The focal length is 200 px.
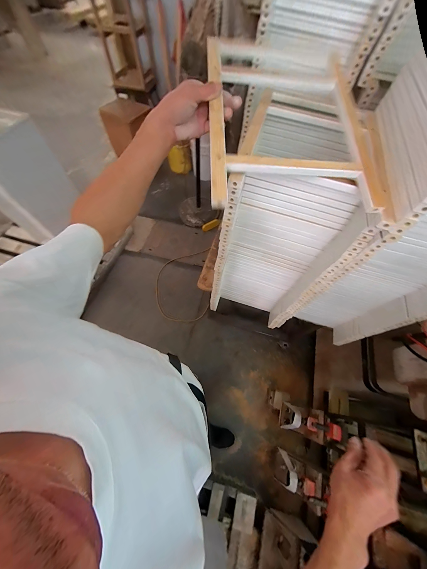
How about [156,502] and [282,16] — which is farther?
[282,16]

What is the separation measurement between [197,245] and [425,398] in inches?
68.44

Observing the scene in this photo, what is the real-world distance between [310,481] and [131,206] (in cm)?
124.1

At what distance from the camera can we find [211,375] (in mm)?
1470

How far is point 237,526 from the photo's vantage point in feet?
3.28

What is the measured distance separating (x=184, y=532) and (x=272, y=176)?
0.51 metres

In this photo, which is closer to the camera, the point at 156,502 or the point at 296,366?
the point at 156,502

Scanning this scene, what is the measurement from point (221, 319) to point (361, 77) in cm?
133.1

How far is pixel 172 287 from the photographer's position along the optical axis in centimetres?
175.8

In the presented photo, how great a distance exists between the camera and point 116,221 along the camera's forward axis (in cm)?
37.8

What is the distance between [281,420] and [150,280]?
1413 millimetres

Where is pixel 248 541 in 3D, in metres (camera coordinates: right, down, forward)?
(0.175, 1.276, 0.993)

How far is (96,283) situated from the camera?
171.2cm

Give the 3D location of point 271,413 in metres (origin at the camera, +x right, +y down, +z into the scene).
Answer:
(0.391, 0.872, 1.346)

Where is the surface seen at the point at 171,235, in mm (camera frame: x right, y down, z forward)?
(-440, -513, 2098)

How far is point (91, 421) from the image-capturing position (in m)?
0.17

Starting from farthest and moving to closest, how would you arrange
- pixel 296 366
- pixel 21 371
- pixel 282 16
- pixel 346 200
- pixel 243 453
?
1. pixel 296 366
2. pixel 243 453
3. pixel 282 16
4. pixel 346 200
5. pixel 21 371

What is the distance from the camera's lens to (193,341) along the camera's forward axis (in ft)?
5.00

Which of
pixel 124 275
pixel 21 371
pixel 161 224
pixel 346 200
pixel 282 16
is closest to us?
pixel 21 371

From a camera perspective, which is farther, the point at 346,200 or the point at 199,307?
the point at 199,307

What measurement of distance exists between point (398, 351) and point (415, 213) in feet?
1.96

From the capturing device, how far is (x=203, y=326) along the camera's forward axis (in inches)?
60.75

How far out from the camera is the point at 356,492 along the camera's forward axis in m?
0.31
